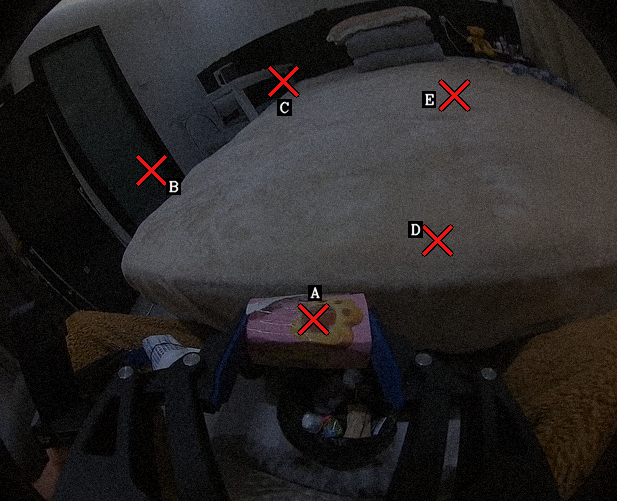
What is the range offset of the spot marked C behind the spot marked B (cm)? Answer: Around 23.1cm, I think.
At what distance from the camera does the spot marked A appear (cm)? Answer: Maybe 10.8cm.
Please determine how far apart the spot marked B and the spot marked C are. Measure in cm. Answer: roughly 132.1cm
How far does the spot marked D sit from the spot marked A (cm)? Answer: 13.8cm
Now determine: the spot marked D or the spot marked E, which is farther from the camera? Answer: Looks like the spot marked E.
